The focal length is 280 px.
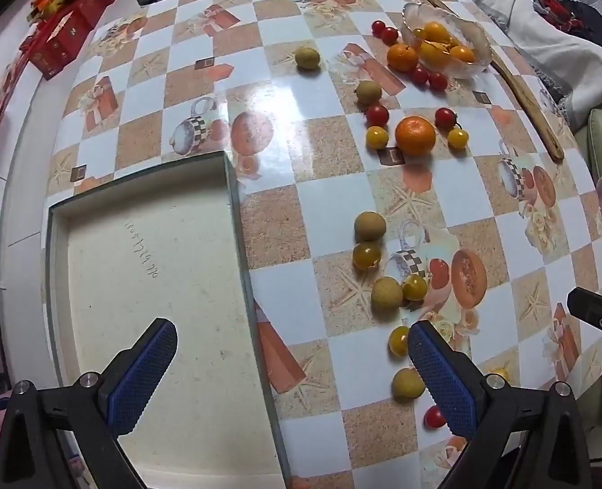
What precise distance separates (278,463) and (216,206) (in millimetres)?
239

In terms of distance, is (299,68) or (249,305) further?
(299,68)

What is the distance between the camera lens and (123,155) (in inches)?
9.95

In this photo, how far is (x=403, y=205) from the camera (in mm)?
235

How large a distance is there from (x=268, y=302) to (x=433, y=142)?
20.2 cm

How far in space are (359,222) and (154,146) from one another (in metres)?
0.223

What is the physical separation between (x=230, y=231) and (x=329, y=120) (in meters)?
0.144

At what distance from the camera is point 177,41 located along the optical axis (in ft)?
0.952

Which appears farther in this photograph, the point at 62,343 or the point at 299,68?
the point at 299,68

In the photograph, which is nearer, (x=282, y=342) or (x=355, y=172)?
(x=282, y=342)

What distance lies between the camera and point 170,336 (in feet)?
0.329

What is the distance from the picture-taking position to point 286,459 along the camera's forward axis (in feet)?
0.622

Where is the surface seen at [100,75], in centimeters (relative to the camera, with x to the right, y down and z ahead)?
(-30.3, -25.7, 28.0)

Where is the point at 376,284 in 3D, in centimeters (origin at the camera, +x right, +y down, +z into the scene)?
(5.9, 3.1, 20.8)

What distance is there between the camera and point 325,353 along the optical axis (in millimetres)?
213

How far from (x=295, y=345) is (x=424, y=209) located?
163 mm

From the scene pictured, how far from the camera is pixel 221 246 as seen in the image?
0.227 meters

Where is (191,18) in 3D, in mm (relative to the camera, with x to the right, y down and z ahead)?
(-167, -355, 301)

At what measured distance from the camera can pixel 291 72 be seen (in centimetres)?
26.7

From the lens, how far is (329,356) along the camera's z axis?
21.2 cm
